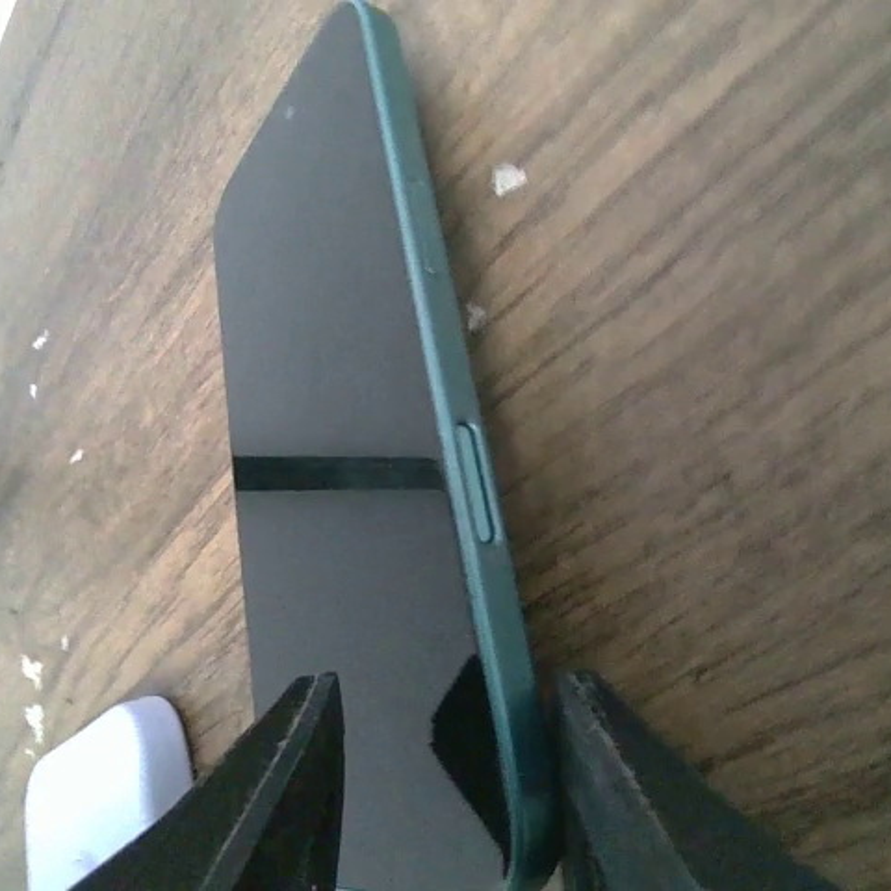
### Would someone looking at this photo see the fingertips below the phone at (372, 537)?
Yes.

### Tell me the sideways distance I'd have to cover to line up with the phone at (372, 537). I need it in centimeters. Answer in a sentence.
The left/right gap between the gripper fingers and the phone at (372, 537) measures 1.2 cm to the left.

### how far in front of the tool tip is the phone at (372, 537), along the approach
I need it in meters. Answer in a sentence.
Ignoring sideways offset, the phone at (372, 537) is ahead of the fingertips along the approach axis by 0.028 m.

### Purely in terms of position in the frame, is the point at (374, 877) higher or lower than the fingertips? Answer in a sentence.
In the frame, the point at (374, 877) appears lower than the fingertips.

